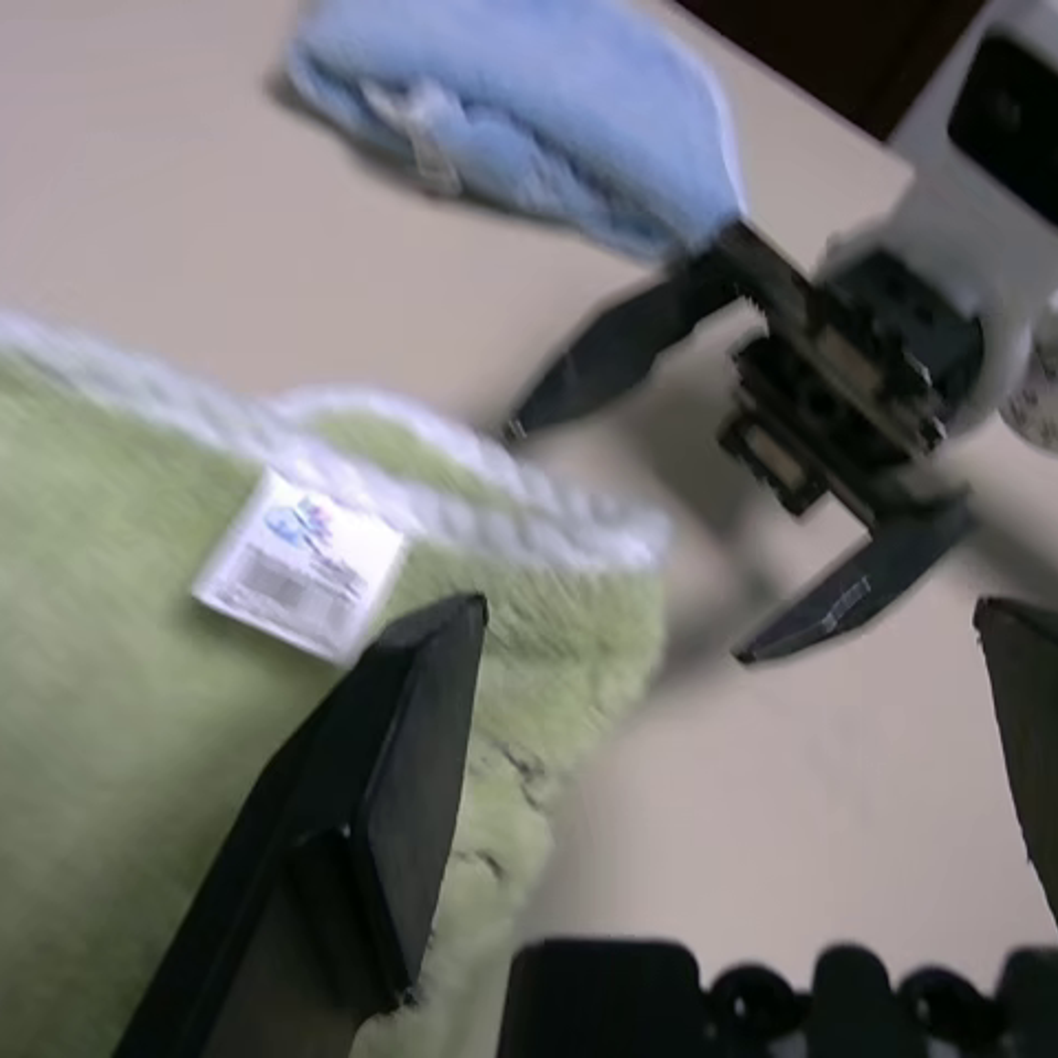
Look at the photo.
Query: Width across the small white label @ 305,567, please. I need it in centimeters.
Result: 2.7 centimeters.
